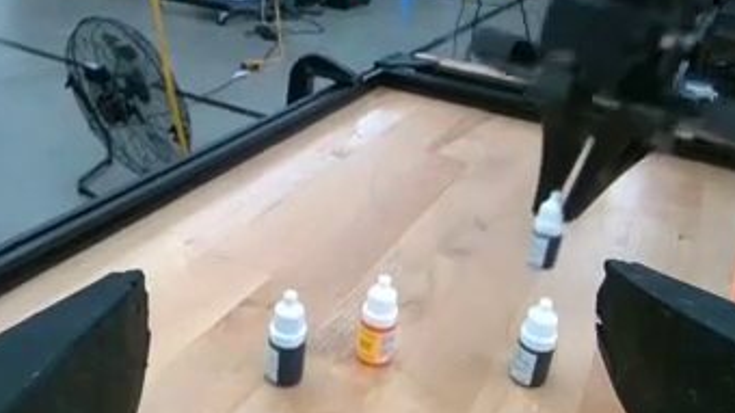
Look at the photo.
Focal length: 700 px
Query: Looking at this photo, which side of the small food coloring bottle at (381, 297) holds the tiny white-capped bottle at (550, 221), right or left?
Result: right
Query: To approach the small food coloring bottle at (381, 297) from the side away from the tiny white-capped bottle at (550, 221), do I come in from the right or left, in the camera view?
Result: left
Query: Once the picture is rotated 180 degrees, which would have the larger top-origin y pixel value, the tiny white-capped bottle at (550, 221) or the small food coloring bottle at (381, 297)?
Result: the tiny white-capped bottle
